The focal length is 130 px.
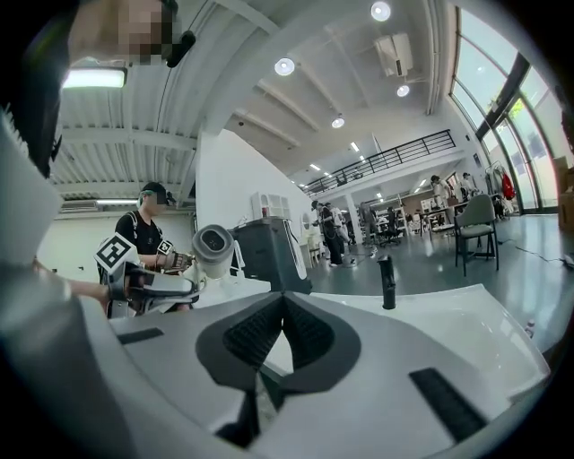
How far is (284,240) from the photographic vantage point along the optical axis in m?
1.462

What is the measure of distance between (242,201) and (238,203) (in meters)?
0.135

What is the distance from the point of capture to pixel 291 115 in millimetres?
4447

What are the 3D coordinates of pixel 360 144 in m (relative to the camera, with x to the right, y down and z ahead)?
(3.042, -3.403, 4.720)

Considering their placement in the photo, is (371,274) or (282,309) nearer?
(282,309)

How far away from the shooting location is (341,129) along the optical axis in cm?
459.0

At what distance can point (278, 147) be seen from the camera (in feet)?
18.810

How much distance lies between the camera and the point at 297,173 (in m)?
6.597

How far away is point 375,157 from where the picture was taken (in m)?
4.343

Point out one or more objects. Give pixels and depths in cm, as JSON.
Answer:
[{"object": "dryer", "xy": [213, 245], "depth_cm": 21.1}]

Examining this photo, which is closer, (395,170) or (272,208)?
(272,208)

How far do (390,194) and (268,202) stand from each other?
481.3 centimetres

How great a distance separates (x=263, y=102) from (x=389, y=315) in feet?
19.920

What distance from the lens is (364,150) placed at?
470.5cm

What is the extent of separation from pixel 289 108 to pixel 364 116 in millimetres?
2910

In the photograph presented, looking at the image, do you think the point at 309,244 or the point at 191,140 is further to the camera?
the point at 309,244

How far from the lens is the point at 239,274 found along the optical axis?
961mm

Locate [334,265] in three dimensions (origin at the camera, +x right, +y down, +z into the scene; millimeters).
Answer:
(1007, 824, 2684)
